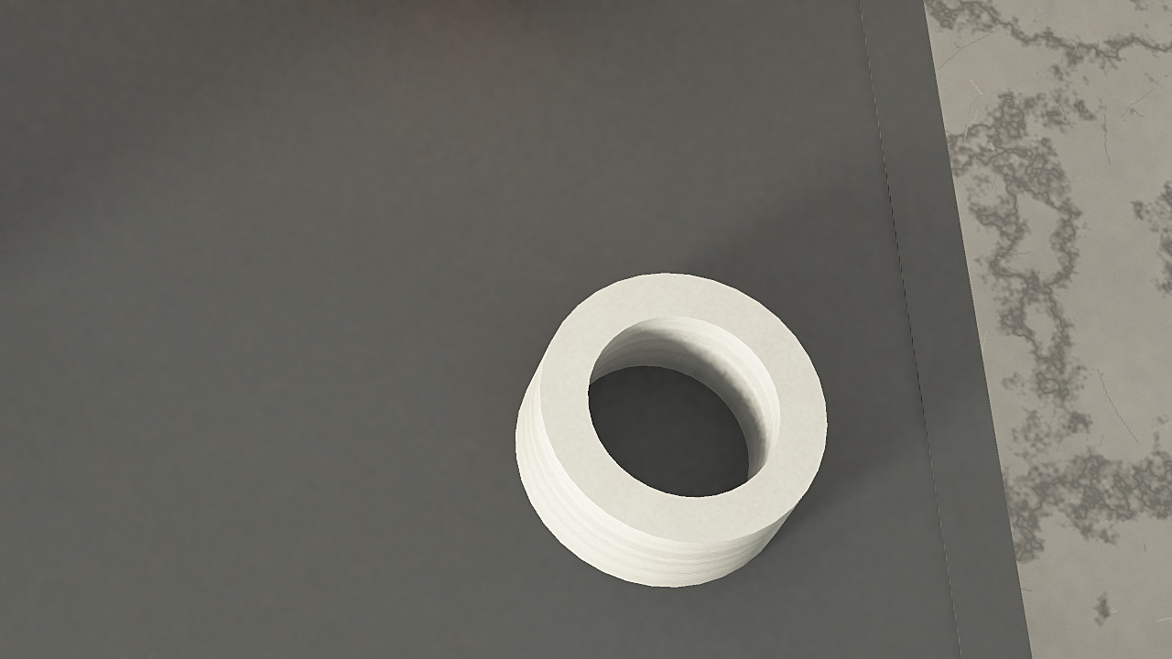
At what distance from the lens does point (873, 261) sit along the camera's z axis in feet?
1.820

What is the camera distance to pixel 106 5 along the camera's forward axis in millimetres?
543

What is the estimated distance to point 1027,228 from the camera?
3.487 feet

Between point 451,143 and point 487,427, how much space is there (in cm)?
5.3

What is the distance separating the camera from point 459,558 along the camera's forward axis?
1.681ft

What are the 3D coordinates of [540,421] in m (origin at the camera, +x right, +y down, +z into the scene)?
(-0.007, 0.015, 0.507)

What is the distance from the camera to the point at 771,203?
55.5 centimetres

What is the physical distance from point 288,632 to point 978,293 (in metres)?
0.578

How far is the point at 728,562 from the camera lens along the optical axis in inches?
20.27

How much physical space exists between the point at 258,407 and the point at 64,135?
58 mm

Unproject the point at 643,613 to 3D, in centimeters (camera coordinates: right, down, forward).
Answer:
(0.9, 4.6, 51.6)

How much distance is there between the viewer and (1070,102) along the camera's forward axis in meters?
1.090

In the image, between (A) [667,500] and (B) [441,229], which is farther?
(B) [441,229]

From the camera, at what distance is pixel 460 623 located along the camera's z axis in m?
0.508

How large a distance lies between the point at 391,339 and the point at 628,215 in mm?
49

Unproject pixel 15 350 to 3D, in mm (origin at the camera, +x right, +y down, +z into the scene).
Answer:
(-92, 3, 511)

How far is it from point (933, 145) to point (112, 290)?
150mm

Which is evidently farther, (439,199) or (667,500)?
(439,199)

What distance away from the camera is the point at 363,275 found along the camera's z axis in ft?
1.742

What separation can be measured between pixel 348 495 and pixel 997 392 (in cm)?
54.7
